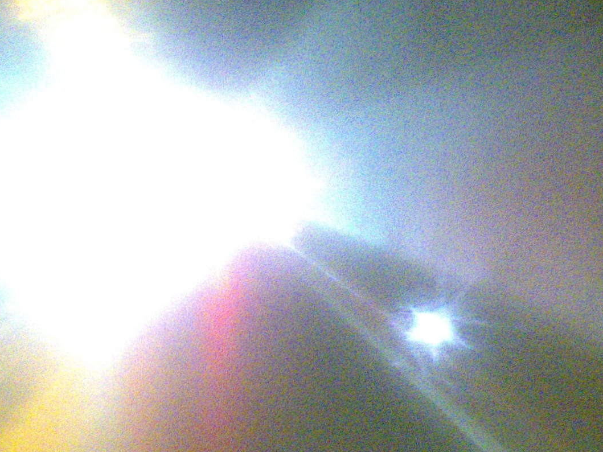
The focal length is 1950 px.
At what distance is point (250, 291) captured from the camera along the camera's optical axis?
3341 cm

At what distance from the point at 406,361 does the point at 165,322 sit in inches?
680

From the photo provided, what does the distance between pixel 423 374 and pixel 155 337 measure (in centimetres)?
1867

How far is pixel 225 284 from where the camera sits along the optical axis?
1315 inches

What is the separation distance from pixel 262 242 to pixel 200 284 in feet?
4.23

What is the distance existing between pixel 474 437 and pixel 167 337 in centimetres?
2201

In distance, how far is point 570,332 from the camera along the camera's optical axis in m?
16.6

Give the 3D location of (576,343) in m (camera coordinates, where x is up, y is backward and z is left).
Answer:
(-0.93, -15.66, -2.18)

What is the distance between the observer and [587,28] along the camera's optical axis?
1673 cm

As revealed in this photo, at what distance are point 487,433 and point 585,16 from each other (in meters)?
5.80

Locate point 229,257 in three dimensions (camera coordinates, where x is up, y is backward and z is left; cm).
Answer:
(-53, -3337, 123)

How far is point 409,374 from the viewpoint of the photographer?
601 inches

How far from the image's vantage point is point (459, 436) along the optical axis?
11912mm

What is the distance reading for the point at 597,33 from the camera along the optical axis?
54.4ft

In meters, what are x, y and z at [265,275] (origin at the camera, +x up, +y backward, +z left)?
(-0.85, -33.48, 0.61)

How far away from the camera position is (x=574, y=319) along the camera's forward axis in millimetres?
16587

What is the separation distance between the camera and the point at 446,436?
39.1ft

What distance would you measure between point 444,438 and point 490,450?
338 mm
